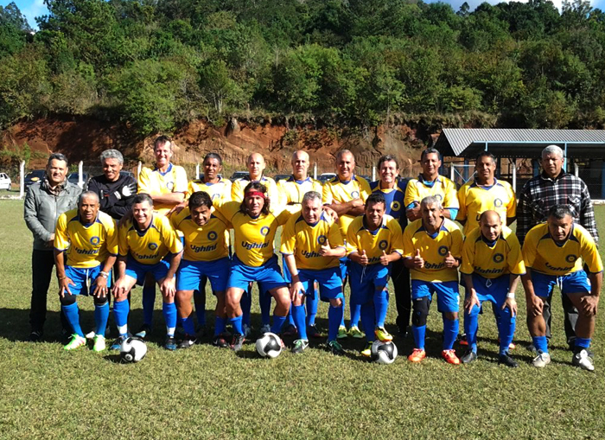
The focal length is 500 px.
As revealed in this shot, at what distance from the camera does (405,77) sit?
1809 inches

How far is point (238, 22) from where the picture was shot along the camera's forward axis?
225 ft

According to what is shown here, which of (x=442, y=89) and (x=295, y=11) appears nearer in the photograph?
(x=442, y=89)

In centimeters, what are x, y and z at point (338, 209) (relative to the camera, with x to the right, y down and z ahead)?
(36, -11, 504)

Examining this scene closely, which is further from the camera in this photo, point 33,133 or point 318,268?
point 33,133

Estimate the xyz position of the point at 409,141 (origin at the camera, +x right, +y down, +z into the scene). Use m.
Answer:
(8.89, -6.55, 41.38)

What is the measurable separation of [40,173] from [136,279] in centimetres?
2628

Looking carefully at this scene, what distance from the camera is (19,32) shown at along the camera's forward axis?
6022cm

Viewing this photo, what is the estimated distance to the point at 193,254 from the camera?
498 cm

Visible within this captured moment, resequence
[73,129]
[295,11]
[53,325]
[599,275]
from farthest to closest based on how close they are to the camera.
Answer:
[295,11], [73,129], [53,325], [599,275]

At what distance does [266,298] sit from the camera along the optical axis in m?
5.16

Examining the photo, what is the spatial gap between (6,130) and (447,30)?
175 ft

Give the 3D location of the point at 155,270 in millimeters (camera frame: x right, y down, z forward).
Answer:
(-1467, 499, 4945)

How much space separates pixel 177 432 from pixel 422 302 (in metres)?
2.42

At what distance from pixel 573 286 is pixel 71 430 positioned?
13.7ft

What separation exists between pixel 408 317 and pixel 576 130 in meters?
30.4

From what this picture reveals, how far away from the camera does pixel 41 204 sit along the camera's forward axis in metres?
4.93

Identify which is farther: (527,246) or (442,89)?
(442,89)

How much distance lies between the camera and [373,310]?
16.0 feet

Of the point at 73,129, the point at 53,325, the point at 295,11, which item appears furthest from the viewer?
the point at 295,11

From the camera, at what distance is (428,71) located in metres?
45.0

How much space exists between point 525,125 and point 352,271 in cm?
4466

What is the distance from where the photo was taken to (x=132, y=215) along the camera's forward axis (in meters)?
4.80
